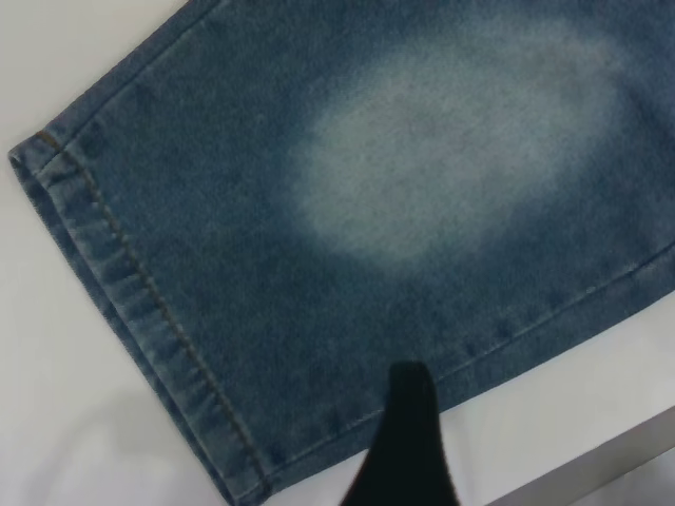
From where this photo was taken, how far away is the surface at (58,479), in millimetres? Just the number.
245

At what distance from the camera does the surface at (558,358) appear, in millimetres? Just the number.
266

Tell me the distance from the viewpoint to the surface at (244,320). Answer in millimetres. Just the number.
246

